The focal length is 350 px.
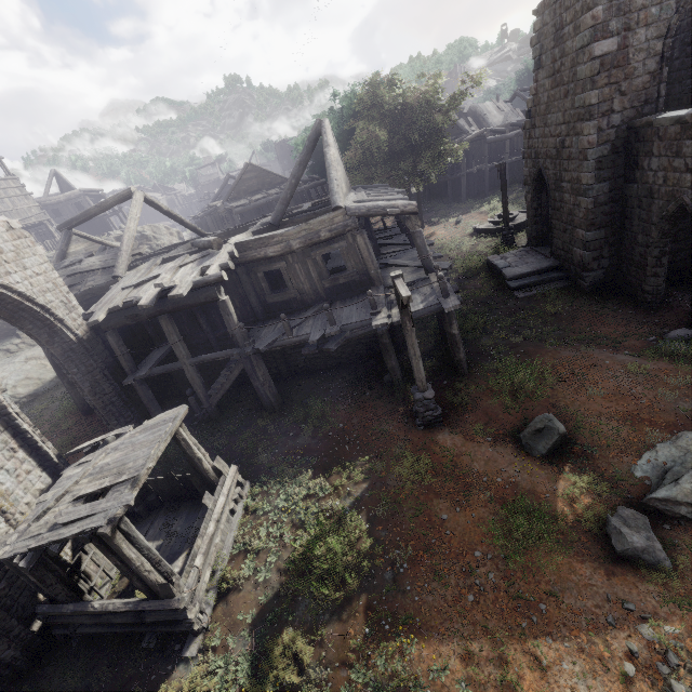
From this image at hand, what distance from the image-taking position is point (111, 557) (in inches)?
245

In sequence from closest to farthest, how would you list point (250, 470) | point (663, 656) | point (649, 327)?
point (663, 656), point (250, 470), point (649, 327)

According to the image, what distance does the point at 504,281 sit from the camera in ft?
56.3

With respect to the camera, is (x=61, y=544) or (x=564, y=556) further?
(x=564, y=556)

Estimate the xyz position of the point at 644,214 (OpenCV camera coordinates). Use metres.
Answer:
(10.13, -4.45, 11.73)

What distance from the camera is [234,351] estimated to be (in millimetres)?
11930

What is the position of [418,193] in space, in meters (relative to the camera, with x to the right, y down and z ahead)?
(6.11, -12.81, 28.97)

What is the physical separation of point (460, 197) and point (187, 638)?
3988cm

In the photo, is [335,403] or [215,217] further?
[215,217]

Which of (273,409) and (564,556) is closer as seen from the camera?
(564,556)

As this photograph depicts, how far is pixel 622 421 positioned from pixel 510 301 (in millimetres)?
8100

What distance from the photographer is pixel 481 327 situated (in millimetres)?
14094

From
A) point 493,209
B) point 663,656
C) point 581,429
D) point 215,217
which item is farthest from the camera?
point 215,217

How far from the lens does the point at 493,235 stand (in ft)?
79.3

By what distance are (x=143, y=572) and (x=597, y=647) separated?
25.6 ft

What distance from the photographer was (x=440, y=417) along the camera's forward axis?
1017 centimetres

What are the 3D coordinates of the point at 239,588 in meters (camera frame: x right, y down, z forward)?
(-2.37, 5.40, 7.70)

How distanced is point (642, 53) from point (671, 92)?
21.2ft

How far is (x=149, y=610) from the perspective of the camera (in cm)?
668

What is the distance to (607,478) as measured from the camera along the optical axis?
7.88m

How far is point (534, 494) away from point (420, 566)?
10.1 ft

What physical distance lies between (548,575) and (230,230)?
19.2 m

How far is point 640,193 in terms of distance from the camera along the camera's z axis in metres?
11.7
